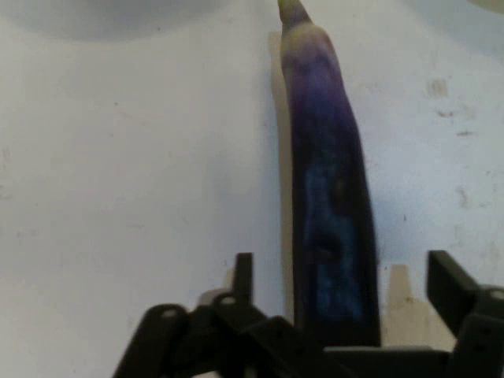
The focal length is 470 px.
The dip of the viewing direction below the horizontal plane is 80°.
